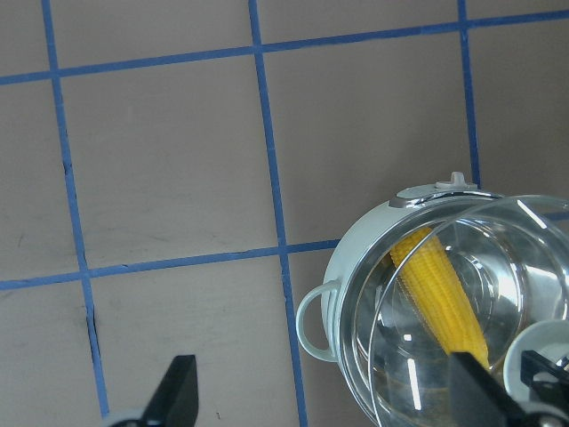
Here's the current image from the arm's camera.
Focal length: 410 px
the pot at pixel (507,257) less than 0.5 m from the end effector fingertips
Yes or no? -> yes
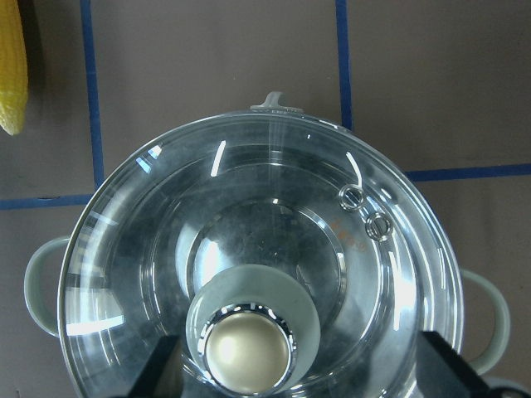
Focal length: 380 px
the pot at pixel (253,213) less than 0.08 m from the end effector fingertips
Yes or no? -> no
